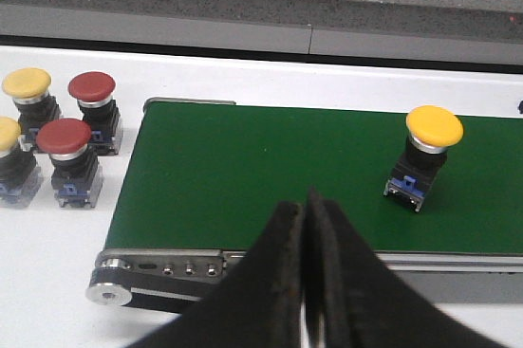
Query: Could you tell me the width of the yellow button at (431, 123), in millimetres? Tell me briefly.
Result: The breadth of the yellow button at (431, 123) is about 38 mm.
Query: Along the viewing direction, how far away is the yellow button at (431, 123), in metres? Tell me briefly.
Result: Seen from the camera, the yellow button at (431, 123) lies at a depth of 0.33 m.
